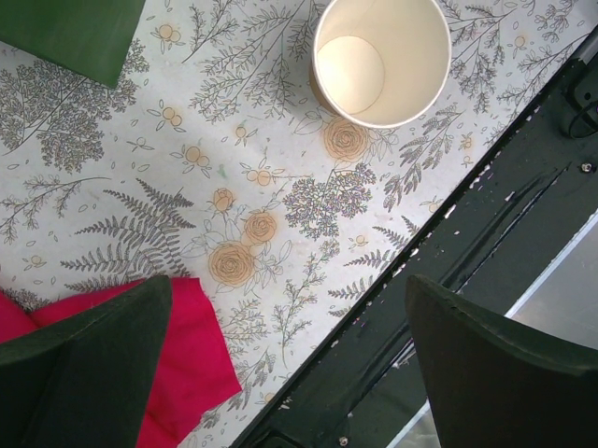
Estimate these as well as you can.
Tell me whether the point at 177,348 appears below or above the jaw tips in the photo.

Below.

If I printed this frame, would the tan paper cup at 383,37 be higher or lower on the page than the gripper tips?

Higher.

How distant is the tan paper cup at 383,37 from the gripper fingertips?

Approx. 0.229 m.

